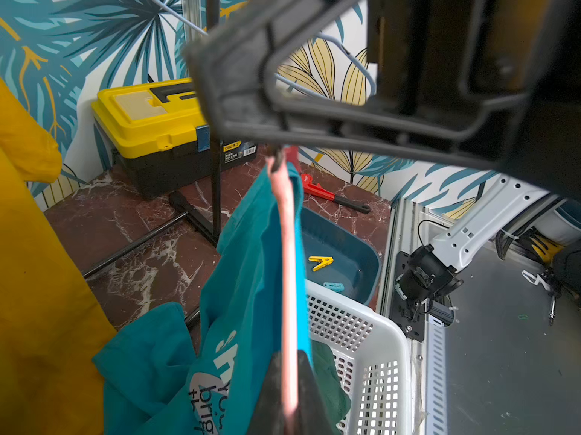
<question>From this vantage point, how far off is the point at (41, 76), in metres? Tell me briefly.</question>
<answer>In camera coordinates, the point at (41, 76) has a depth of 0.452 m.</answer>
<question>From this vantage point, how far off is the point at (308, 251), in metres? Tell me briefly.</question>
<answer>In camera coordinates, the point at (308, 251) has a depth of 0.589 m.</answer>
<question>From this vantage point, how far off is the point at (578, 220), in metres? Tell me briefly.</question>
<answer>In camera coordinates, the point at (578, 220) has a depth of 0.715 m.</answer>
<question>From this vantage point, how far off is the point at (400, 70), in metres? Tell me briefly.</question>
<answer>In camera coordinates, the point at (400, 70) has a depth of 0.075 m.</answer>
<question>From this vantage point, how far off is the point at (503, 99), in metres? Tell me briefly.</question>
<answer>In camera coordinates, the point at (503, 99) has a depth of 0.061 m.</answer>
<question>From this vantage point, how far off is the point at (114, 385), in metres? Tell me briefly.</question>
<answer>In camera coordinates, the point at (114, 385) has a depth of 0.333 m.</answer>
